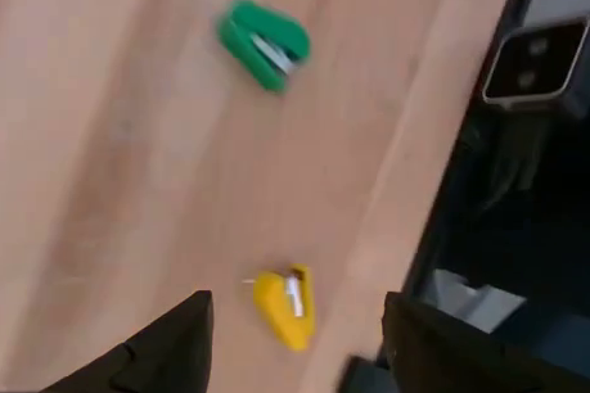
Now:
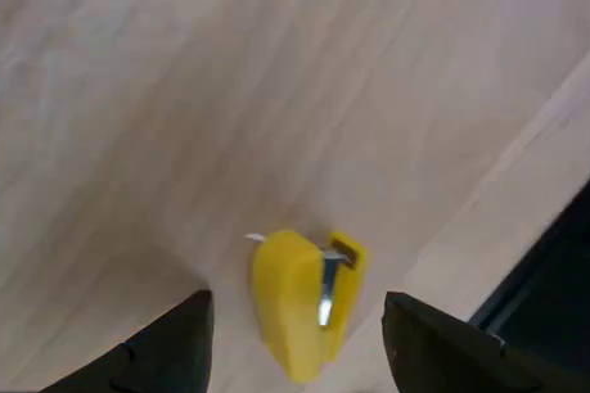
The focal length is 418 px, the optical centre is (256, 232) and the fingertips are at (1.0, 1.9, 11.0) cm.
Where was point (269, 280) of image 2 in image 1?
[260, 300]
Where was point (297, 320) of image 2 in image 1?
[283, 317]
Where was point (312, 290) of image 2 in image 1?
[286, 299]
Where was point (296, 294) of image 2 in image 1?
[277, 303]
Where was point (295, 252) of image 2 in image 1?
[270, 282]
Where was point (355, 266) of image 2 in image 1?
[304, 278]
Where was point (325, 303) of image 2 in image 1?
[297, 303]
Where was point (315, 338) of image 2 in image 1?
[297, 324]
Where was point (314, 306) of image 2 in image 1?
[289, 307]
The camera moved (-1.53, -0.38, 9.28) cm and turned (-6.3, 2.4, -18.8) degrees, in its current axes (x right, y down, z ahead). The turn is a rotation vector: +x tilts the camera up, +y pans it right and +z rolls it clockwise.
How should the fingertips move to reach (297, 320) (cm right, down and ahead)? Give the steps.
In image 1: (283, 317)
Lens distortion: small
Without the rotation = (283, 317) rotated by (6.3, -2.4, 18.8) degrees = (245, 272)
Parallax in x = 245 - 297 = -52 px
Pixels from centre = 245 - 256 = -11 px
Depth = (focal length * move right - pixels from centre * move ahead) / parallax = (418 * (-1.53) - (-11) * 9.28) / (-52) = (-639.54 - (-102.08)) / (-52) = -537.46 / (-52) = 10.3 cm
Right of the camera = (x - centre x) * depth / focal length = (297 - 256) * 10.3 / 418 = 1.0 cm
Down from the camera = (y - centre y) * depth / focal length = (320 - 232) * 10.3 / 418 = 2.2 cm
From the fingertips = (right, down, depth) - fingertips = (1.0, 2.2, 10.3) - (1.0, 1.9, 11.0) = (0.0, 0.3, -0.7) cm
Would closing now pinch that exact spot? yes
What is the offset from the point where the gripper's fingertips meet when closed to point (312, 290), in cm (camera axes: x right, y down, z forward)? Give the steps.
In image 1: (286, 299)
Lens distortion: small
Without the rotation = (286, 299) rotated by (6.3, -2.4, 18.8) degrees = (253, 256)
Parallax in x = 253 - 312 = -59 px
Pixels from centre = 253 - 256 = -3 px
Depth = (focal length * move right - pixels from centre * move ahead) / parallax = (418 * (-1.53) - (-3) * 9.28) / (-59) = (-639.54 - (-27.84)) / (-59) = -611.7 / (-59) = 10.4 cm
Right of the camera = (x - centre x) * depth / focal length = (312 - 256) * 10.4 / 418 = 1.4 cm
Down from the camera = (y - centre y) * depth / focal length = (290 - 232) * 10.4 / 418 = 1.4 cm
From the fingertips = (right, down, depth) - fingertips = (1.4, 1.4, 10.4) - (1.0, 1.9, 11.0) = (0.4, -0.5, -0.6) cm
Would closing now pinch that exact spot? yes
